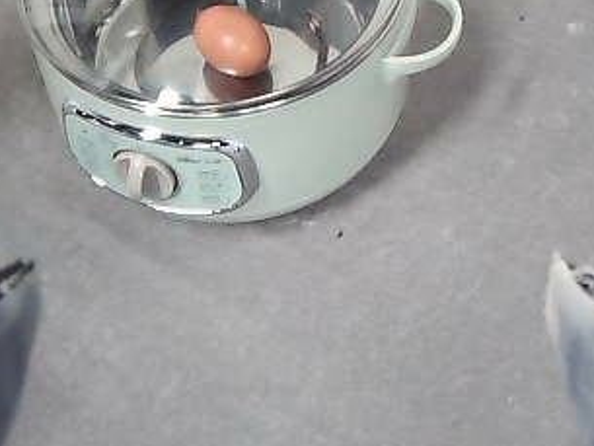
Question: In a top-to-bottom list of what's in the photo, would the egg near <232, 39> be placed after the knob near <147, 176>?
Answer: no

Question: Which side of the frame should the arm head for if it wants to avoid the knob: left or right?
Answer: right

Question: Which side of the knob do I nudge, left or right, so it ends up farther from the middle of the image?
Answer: right

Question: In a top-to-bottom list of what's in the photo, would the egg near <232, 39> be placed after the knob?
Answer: no

